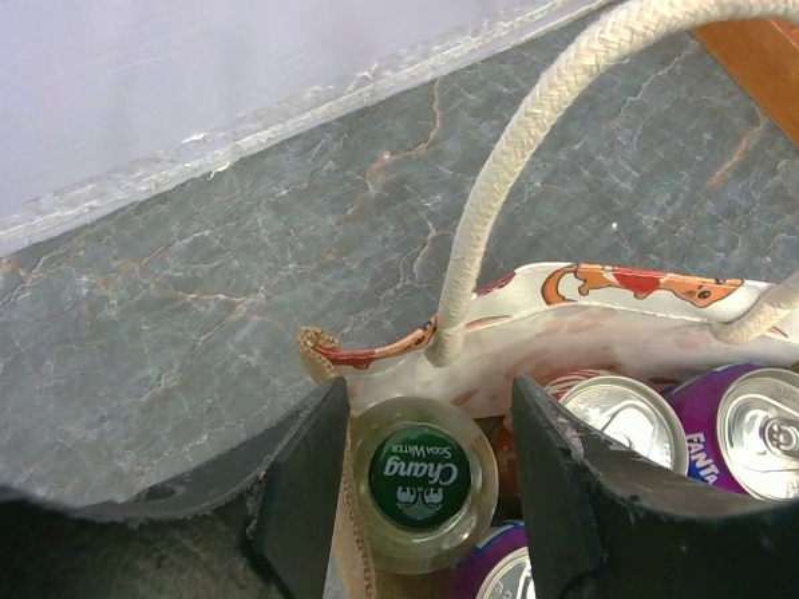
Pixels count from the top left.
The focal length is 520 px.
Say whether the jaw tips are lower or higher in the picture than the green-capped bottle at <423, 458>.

In the picture, the jaw tips appear higher than the green-capped bottle at <423, 458>.

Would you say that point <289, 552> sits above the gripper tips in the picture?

No.

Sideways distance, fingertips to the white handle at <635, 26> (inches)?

Roughly 1.6 inches right for the white handle at <635, 26>.

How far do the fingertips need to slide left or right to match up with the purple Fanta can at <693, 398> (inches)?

Should be 4.3 inches right.

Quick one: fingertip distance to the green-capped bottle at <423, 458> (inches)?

I estimate 0.9 inches.

